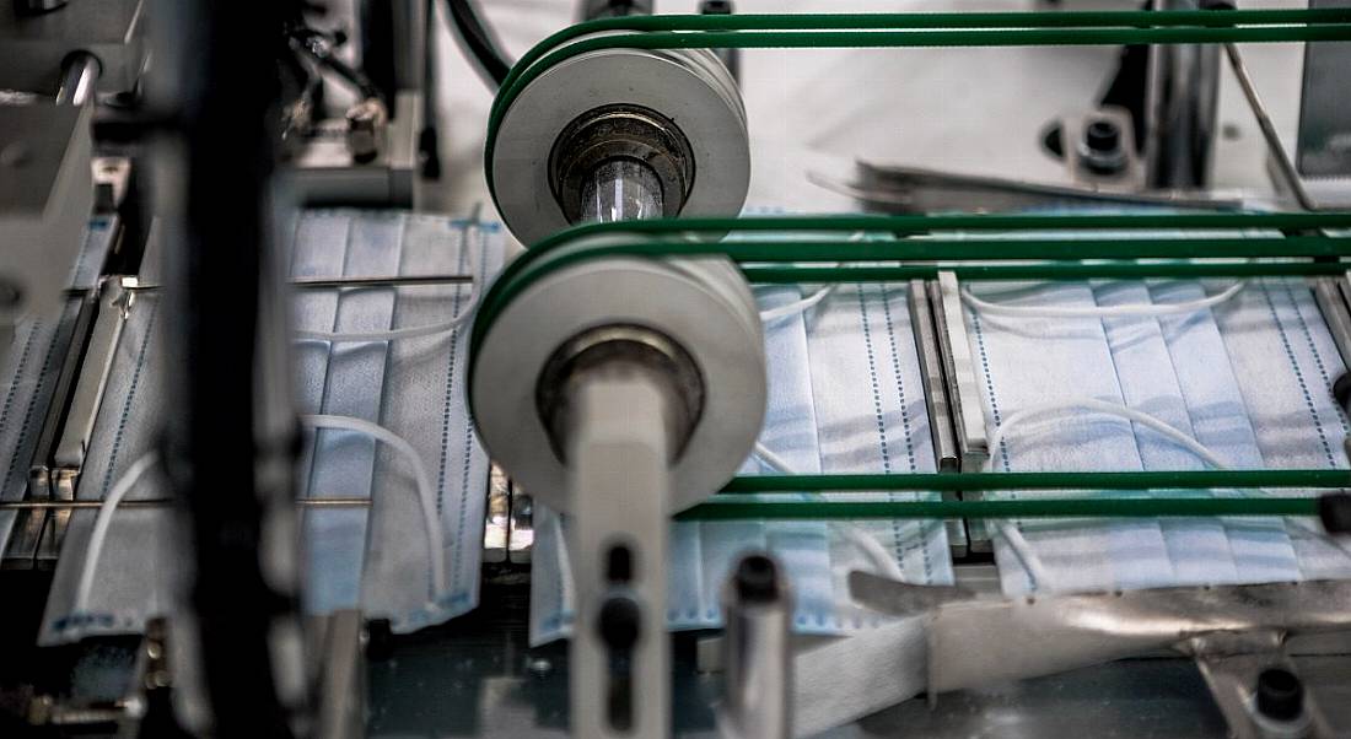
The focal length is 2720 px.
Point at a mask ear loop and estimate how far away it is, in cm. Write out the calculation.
Location: (311, 424)
Edges: (95, 526), (430, 485)
Span in pixels = sqrt((430 - 95)^2 + (526 - 485)^2) = 337 px
Physical span ≈ 7.9 cm
Depth = focal length * physical span / span in pixels = 2720 * 7.9 / 337 = 63.8 cm
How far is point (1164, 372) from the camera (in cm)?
69.0
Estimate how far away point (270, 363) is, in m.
0.495
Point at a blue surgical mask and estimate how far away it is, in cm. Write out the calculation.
Location: (329, 458)
Edges: (46, 641), (500, 268)
Span in pixels = sqrt((500 - 46)^2 + (641 - 268)^2) = 588 px
Physical span ≈ 14.4 cm
Depth = focal length * physical span / span in pixels = 2720 * 14.4 / 588 = 66.6 cm
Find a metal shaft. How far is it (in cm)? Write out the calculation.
Location: (1269, 130)
Edges: (1227, 43), (1308, 210)
Span in pixels = sqrt((1308 - 1227)^2 + (210 - 43)^2) = 186 px
Physical span ≈ 5.1 cm
Depth = focal length * physical span / span in pixels = 2720 * 5.1 / 186 = 74.6 cm
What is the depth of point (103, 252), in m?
0.722
